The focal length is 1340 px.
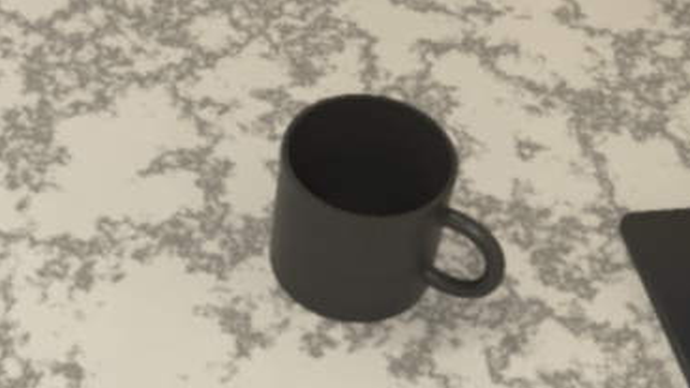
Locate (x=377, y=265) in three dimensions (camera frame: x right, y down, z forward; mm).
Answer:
(15, 34, 646)

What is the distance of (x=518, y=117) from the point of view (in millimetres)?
794

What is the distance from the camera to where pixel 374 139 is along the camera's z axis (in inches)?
27.49

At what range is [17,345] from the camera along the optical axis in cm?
64.4

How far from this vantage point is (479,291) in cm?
66.2

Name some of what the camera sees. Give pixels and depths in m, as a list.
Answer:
- mug (370, 179): 0.720 m

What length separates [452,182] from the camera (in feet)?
2.11

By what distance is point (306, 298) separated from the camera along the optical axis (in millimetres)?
675

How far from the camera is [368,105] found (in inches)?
26.82

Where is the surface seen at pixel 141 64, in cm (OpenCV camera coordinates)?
(-12.1, -7.7, 78.8)

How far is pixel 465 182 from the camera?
2.472ft
